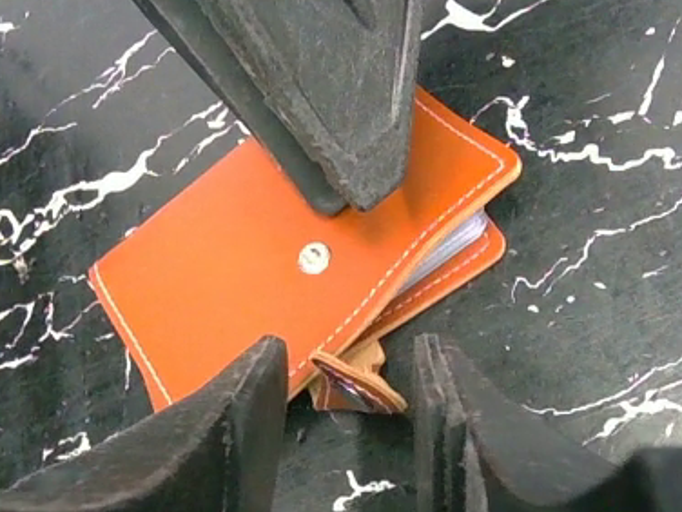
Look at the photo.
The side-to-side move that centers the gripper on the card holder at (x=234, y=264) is 1.2 inches left.
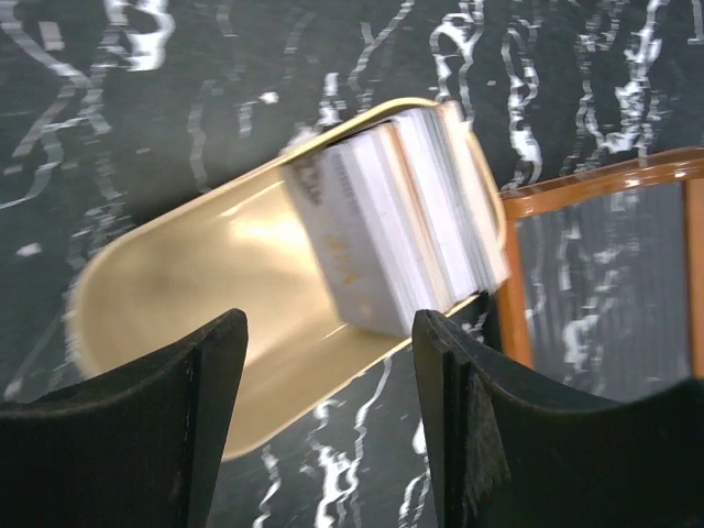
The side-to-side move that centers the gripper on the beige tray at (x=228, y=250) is 2.0 inches left.
